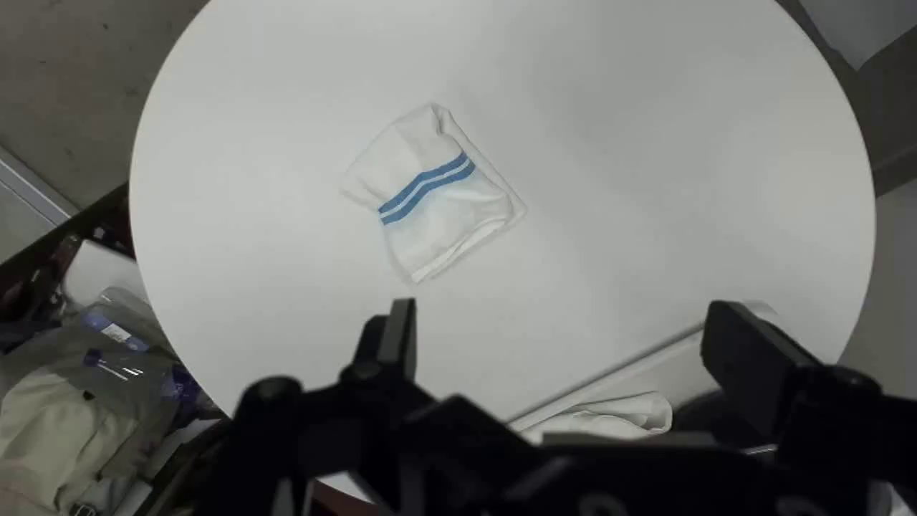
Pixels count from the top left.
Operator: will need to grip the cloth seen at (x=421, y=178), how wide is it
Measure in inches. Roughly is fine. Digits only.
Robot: 6
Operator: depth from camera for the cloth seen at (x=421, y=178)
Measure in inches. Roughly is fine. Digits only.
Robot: 23
